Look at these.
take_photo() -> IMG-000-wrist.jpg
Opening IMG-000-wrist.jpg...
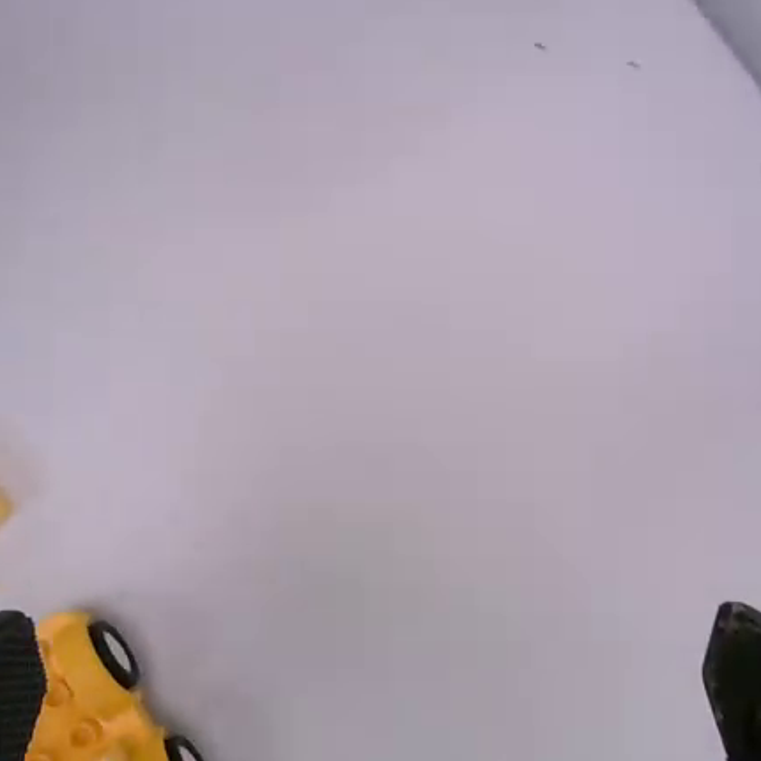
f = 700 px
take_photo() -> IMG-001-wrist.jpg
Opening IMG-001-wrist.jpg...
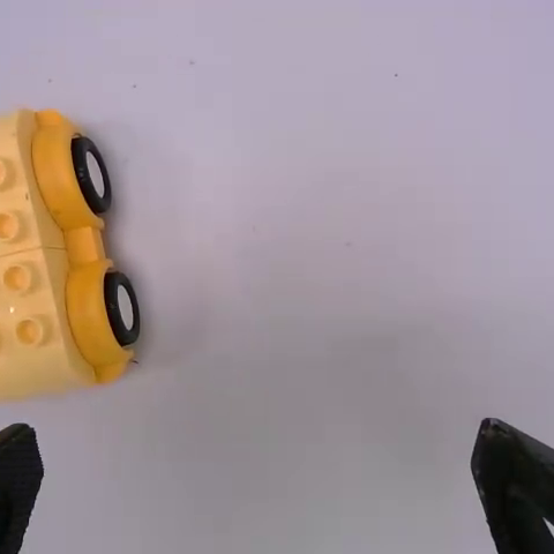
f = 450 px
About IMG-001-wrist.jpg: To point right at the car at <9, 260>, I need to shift 7.3 cm to the left and 2.0 cm up.
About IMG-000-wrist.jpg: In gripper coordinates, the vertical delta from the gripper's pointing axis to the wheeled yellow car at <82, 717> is 12.0 cm down.
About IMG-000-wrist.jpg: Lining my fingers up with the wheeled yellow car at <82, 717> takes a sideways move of 9.3 cm to the left.
